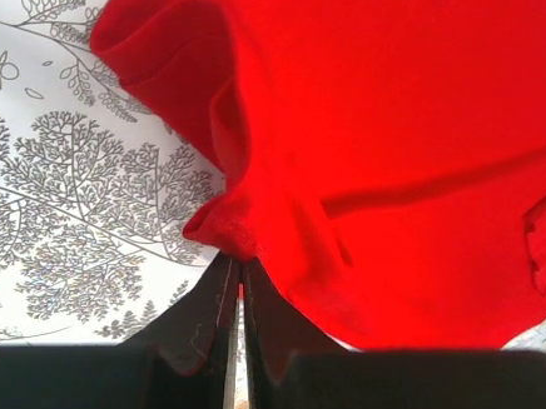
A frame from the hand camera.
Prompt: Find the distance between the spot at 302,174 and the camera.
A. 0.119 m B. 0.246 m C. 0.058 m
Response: B. 0.246 m

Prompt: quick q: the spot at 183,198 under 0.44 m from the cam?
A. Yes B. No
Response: A. Yes

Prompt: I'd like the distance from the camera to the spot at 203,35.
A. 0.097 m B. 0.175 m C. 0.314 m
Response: B. 0.175 m

